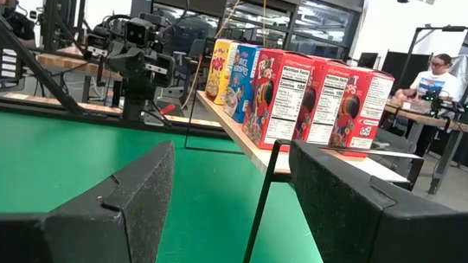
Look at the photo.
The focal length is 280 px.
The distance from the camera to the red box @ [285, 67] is 32.8 centimetres.
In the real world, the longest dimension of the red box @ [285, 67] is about 12.0 centimetres.
